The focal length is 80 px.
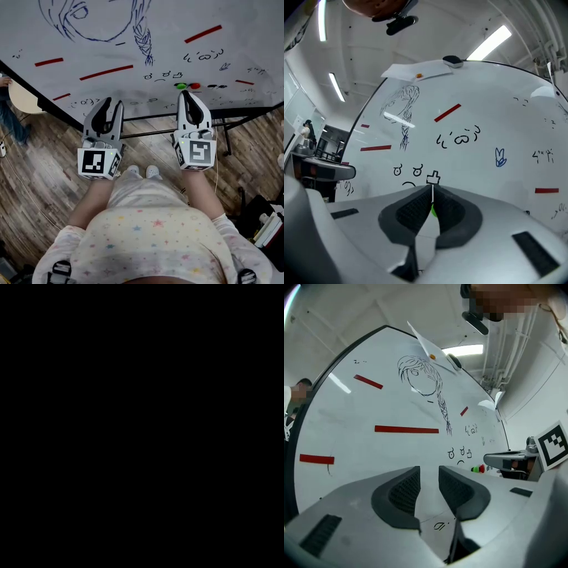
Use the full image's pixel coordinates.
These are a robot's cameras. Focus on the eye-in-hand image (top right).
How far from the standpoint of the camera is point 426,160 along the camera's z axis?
6.40 inches

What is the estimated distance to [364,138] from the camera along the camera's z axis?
25.3cm

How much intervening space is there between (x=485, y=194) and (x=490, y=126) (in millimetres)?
136

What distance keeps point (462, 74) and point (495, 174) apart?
35.7 centimetres

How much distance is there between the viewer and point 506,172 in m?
0.106

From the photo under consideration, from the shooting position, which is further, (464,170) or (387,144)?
(387,144)

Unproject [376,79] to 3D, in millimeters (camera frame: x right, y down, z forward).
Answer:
(-1746, -2165, 2323)

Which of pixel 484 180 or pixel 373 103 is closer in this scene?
pixel 484 180

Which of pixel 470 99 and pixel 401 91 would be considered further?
pixel 401 91

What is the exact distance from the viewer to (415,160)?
0.552ft

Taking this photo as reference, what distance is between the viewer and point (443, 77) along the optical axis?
10.70 inches

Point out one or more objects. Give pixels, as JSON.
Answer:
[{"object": "green magnet", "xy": [433, 210]}]

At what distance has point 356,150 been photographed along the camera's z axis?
244 millimetres

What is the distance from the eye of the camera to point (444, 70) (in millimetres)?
292

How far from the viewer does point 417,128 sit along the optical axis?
201 millimetres

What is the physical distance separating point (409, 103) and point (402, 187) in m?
0.231

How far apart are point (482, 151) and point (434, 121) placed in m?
0.125

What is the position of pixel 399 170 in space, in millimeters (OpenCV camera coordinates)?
(-56, 59, 170)
